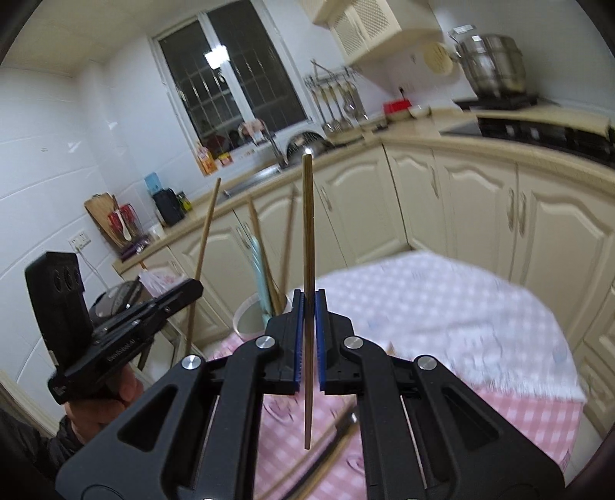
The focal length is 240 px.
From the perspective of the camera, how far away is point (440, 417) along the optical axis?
0.04 metres

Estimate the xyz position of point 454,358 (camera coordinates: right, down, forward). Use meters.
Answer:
(0.172, 0.144, 0.216)

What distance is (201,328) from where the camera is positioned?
138.5 centimetres

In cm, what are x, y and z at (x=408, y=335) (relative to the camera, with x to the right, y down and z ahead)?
(13.3, 13.3, 28.1)

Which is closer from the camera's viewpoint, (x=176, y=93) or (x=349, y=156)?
(x=349, y=156)

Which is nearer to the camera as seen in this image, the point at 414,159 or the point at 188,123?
the point at 414,159

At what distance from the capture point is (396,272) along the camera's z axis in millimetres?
400

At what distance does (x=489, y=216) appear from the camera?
65.8 cm

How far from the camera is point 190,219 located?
123.2 cm

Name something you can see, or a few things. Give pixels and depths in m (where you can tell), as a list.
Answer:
- pink checked tablecloth [519, 415]
- pink cup [250, 319]: 0.306 m
- white fringed cloth [442, 308]: 0.291 m
- dark spoon [342, 427]: 0.202 m

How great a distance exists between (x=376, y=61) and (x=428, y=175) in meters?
1.25

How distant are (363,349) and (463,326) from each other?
0.880ft

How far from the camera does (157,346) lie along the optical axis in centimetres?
86.6

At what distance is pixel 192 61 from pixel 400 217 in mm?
1912

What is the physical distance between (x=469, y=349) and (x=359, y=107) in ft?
5.93

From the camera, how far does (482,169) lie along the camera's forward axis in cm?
60.3

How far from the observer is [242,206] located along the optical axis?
1155 millimetres
